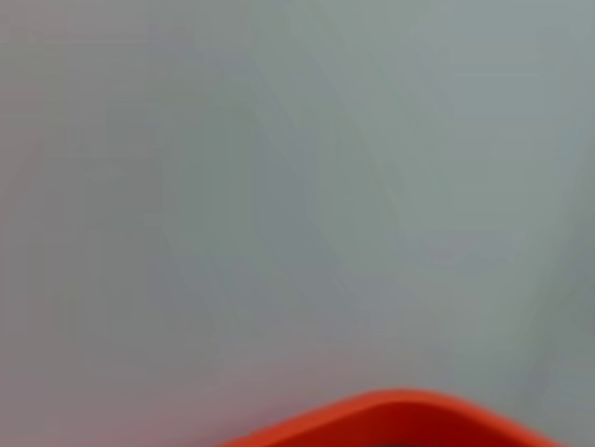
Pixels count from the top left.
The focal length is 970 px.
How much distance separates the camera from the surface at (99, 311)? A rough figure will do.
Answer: about 0.32 m
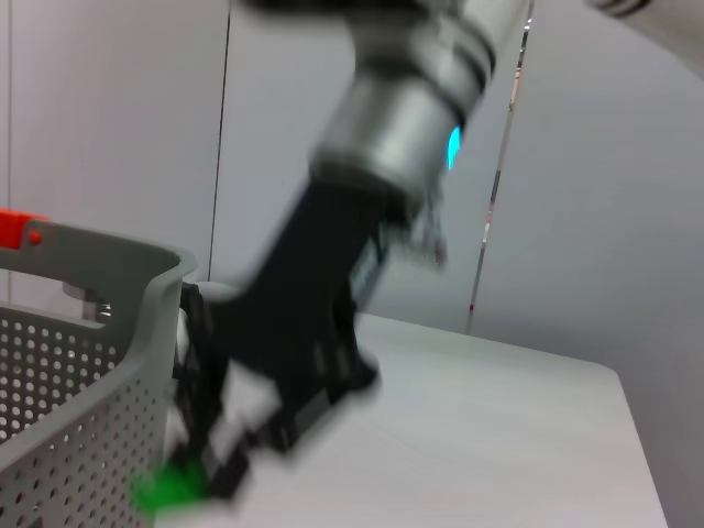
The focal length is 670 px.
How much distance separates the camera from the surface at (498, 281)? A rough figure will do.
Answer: about 0.93 m
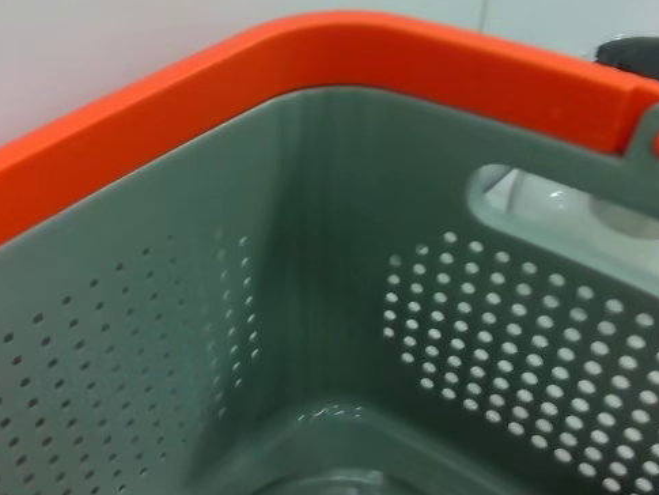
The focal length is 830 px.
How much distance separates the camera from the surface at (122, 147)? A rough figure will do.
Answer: about 0.24 m
